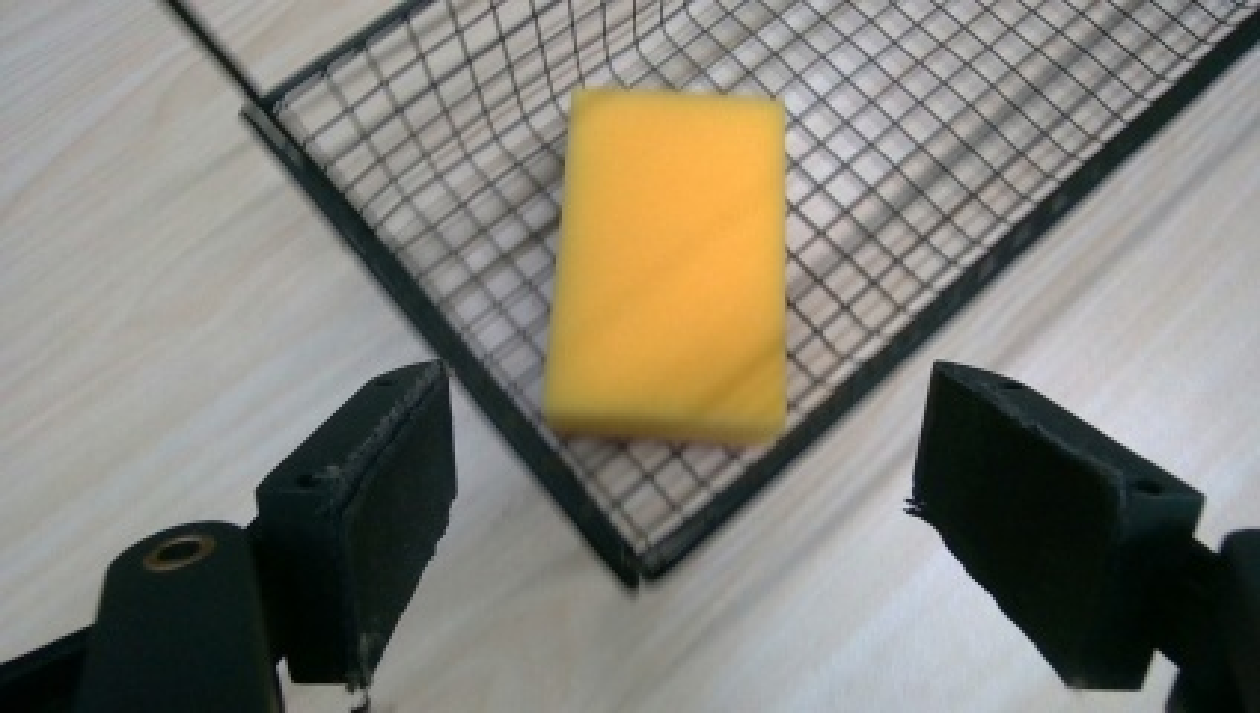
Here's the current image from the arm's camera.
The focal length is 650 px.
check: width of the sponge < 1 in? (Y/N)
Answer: N
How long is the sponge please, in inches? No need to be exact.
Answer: 4
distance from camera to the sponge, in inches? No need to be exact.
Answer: 7
